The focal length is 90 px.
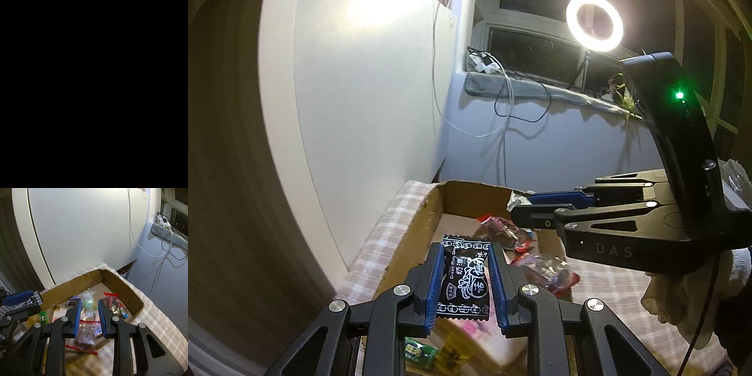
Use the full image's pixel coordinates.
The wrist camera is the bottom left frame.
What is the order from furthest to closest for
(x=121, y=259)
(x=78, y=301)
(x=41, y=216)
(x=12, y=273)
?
(x=121, y=259) > (x=12, y=273) > (x=41, y=216) > (x=78, y=301)

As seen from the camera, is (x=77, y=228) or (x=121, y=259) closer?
(x=77, y=228)

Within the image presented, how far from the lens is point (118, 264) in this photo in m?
0.517

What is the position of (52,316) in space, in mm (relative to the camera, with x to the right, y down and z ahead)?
(-98, 84, 184)

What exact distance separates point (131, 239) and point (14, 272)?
0.627m

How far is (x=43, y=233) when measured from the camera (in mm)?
180

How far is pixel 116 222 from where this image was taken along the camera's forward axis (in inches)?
11.83

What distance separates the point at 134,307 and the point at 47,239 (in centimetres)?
29.6

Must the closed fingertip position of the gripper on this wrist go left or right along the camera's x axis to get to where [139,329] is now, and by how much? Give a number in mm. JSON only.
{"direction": "right", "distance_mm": 48}

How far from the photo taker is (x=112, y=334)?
0.067 metres

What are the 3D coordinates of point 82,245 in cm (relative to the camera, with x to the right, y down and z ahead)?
(-3.8, -12.5, 28.5)

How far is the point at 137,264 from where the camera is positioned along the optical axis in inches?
26.43

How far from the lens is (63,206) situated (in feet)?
0.524

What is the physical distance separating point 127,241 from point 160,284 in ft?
1.373

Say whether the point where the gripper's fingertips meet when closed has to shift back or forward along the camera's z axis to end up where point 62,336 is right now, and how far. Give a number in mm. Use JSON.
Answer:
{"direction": "back", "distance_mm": 72}

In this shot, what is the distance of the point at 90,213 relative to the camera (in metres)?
0.220

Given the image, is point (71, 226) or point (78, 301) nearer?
point (78, 301)

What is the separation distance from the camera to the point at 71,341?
122 mm

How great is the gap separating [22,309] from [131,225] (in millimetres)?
516

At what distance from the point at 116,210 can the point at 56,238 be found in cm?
25.5

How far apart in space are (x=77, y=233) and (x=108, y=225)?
13.3 centimetres

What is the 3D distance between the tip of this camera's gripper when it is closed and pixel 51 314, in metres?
0.121

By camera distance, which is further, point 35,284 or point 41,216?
point 35,284

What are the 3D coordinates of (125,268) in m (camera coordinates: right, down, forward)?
(0.262, -0.113, 0.712)

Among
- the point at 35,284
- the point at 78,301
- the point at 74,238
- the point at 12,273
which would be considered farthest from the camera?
the point at 35,284

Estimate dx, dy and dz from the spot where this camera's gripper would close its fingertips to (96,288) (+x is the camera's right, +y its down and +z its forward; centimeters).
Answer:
(1.5, -1.1, 15.5)

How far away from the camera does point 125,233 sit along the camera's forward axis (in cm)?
37.6
